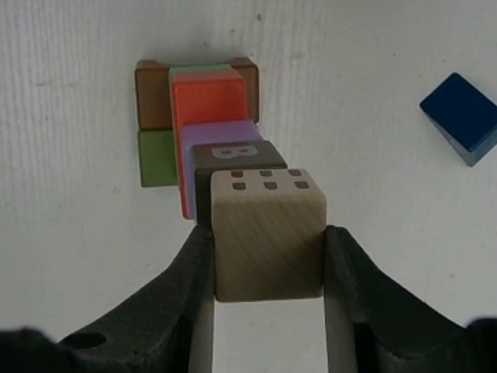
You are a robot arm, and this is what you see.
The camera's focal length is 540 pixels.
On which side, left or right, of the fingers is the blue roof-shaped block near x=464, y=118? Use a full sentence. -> From the hand's current position, the blue roof-shaped block near x=464, y=118 is to the right.
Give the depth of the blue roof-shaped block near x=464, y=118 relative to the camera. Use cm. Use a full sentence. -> The distance between the lens and the blue roof-shaped block near x=464, y=118 is 30.6 centimeters.
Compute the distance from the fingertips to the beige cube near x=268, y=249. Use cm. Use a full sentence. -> Right now, the beige cube near x=268, y=249 is 0.8 centimeters from the gripper tips.
